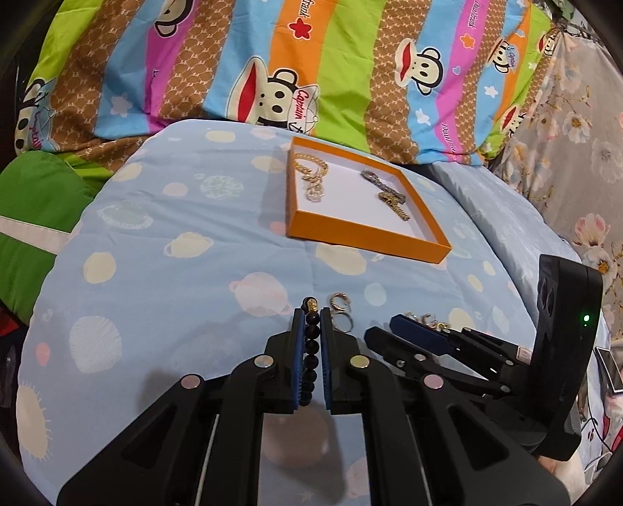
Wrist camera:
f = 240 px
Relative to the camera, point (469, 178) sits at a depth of 59.5 cm.
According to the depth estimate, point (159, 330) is 13.8 cm from the camera.
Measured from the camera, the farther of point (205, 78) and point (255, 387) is point (205, 78).
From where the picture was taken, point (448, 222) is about 40.2 cm away.
